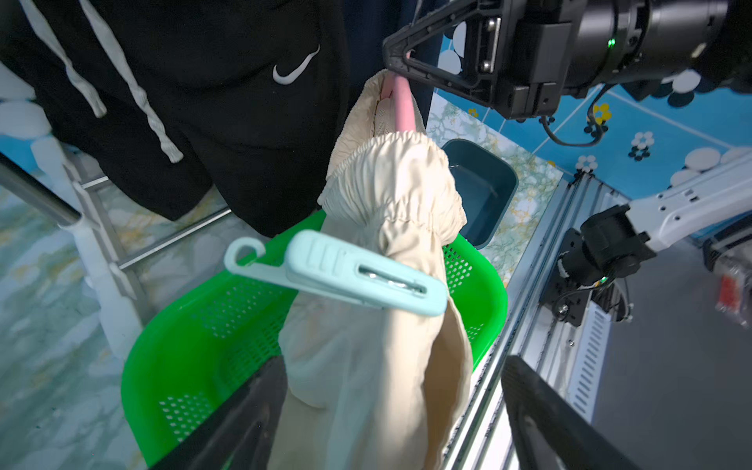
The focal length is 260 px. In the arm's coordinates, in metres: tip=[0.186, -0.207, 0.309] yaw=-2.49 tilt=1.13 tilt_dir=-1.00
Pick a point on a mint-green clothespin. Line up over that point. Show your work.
Mint-green clothespin: pixel (346, 273)
Going straight down, the gripper lands at: (388, 369)
Offset right in the image ≈ -0.017 m
Offset up in the image ≈ 0.022 m
Image right, in the arm's axes = (cos(yaw), sin(yaw)) = (cos(-2.49), sin(-2.49)) = (-0.795, -0.606)
Image up, in the arm's axes = (-sin(yaw), cos(yaw)) = (0.606, -0.795)
Move = offset right · image right + offset up · image up = -0.017 · (-0.795, -0.606) + 0.022 · (0.606, -0.795) = (0.027, -0.007) m
Goal = tip + move = (0.186, -0.207) + (0.027, -0.007) = (0.213, -0.214) m
Length of the move = √(0.027² + (-0.007)²) = 0.028 m
Already lined up (within 0.02 m)? 0.028 ≥ 0.02, so no
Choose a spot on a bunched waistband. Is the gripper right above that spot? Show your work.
Bunched waistband: pixel (391, 195)
Going straight down, the gripper lands at: (388, 369)
Offset right in the image ≈ -0.003 m
Offset up in the image ≈ 0.057 m
Image right, in the arm's axes = (cos(yaw), sin(yaw)) = (cos(-2.49), sin(-2.49)) = (-0.795, -0.606)
Image up, in the arm's axes = (-sin(yaw), cos(yaw)) = (0.606, -0.795)
Move = offset right · image right + offset up · image up = -0.003 · (-0.795, -0.606) + 0.057 · (0.606, -0.795) = (0.037, -0.043) m
Goal = tip + move = (0.186, -0.207) + (0.037, -0.043) = (0.223, -0.250) m
Length of the move = √(0.037² + (-0.043)²) = 0.057 m
Lined up (within 0.02 m)? 0.057 ≥ 0.02, so no
